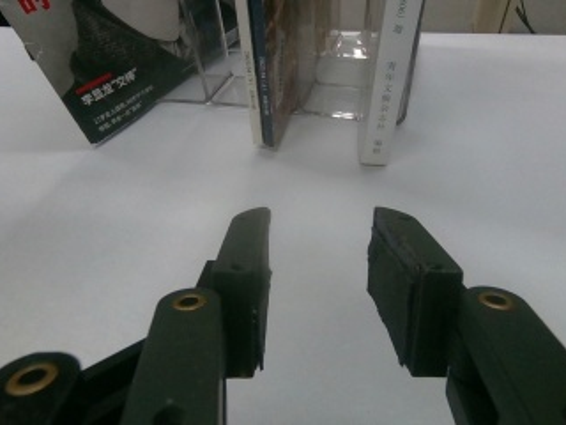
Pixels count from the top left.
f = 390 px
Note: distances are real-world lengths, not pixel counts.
Operator: distance between the point at column 259, row 165 and the point at column 131, row 82?
Robot: roughly 13.1cm
Operator: the point at column 126, row 100 further from lens than the point at column 267, row 114
Reply YES or NO.
Robot: YES
Operator: Is the point at column 259, row 165 more than 40cm from where the picture was taken? Reply YES or NO.
Robot: NO
Operator: Compare the depth of the point at column 425, row 362 and the point at column 131, row 82. Which is farther?
Robot: the point at column 131, row 82
Operator: distance from camera to the point at column 206, row 117?
Robot: roughly 31.6cm
